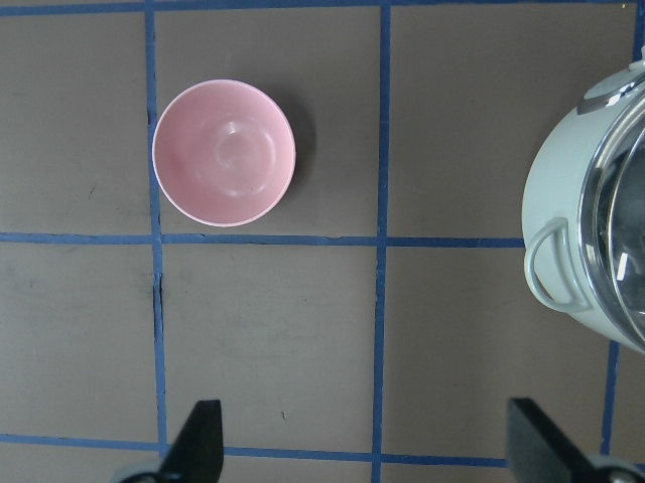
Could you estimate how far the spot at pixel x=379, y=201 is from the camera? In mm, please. Somewhere near 476 mm.
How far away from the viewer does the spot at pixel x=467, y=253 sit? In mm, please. The depth is 475 mm.
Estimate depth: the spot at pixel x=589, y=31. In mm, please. Roughly 443 mm.
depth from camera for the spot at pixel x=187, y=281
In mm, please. Somewhere near 500 mm.
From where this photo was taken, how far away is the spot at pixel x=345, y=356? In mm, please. Approximately 497 mm.
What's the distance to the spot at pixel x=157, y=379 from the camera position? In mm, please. Its depth is about 516 mm.
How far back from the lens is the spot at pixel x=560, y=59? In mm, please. The spot at pixel x=560, y=59 sits about 447 mm away.
